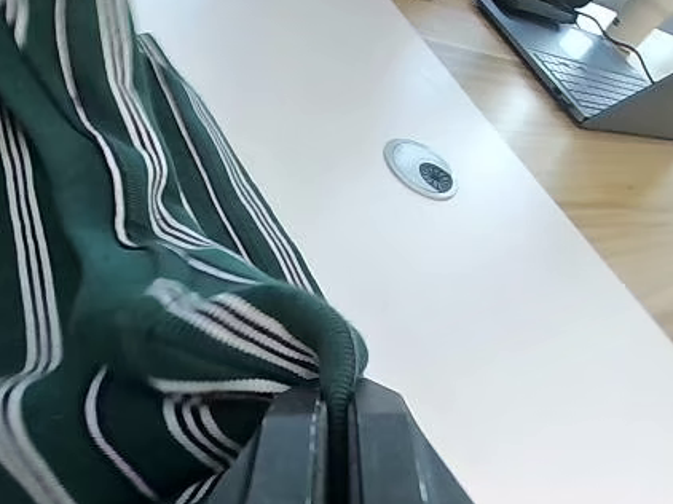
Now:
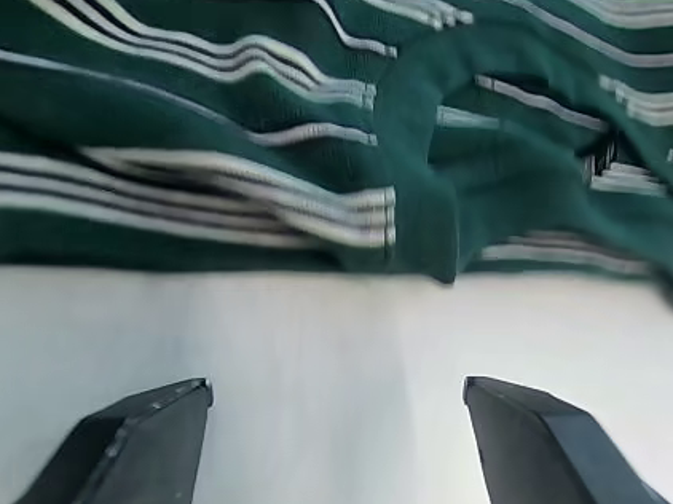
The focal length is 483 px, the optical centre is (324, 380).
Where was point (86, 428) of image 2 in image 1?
on the gripper
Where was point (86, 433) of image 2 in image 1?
on the gripper
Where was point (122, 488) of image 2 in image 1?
on the gripper
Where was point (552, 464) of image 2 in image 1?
on the gripper
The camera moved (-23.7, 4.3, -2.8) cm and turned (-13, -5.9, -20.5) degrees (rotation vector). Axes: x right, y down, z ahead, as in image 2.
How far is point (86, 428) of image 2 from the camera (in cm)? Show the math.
Match in image 1: it moves with the camera, so can't triangulate
Depth ≈ 6.7 cm
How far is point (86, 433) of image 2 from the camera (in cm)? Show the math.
Match in image 1: it moves with the camera, so can't triangulate
Depth ≈ 6.6 cm
